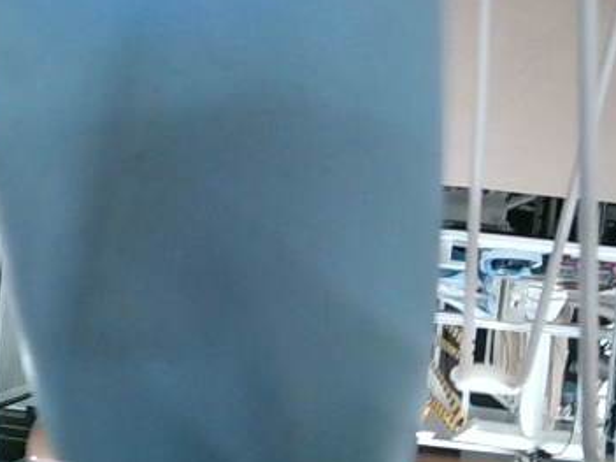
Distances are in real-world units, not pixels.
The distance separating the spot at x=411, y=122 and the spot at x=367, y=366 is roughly 41 mm.
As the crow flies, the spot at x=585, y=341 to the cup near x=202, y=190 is 182 mm.
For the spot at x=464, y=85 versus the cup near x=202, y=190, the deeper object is the spot at x=464, y=85.
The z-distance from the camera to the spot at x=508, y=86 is 413 mm.
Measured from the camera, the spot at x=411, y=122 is 115 mm away.
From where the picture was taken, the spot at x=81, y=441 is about 100 mm away.
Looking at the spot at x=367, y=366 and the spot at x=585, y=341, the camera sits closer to the spot at x=367, y=366.
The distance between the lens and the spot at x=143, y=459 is 98 mm.
